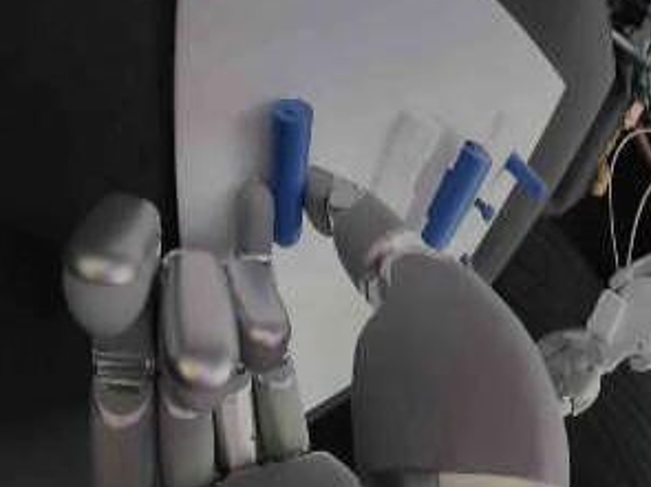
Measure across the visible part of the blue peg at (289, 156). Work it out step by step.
Physical size ≈ 5.6 cm
Opposite edges: (287, 245), (291, 100)
Size in the image = sqrt((291 - 287)^2 + (245 - 100)^2) = 145 px
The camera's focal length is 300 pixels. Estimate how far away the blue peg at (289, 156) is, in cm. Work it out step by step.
Distance = focal length * physical size / size in the image = 300 * 5.6 / 145 = 11.6 cm
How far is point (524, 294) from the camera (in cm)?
140.8
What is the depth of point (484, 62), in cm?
14.6
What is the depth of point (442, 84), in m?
0.141
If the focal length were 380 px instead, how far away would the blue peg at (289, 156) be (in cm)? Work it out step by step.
Distance = focal length * physical size / size in the image = 380 * 5.6 / 145 = 14.7 cm
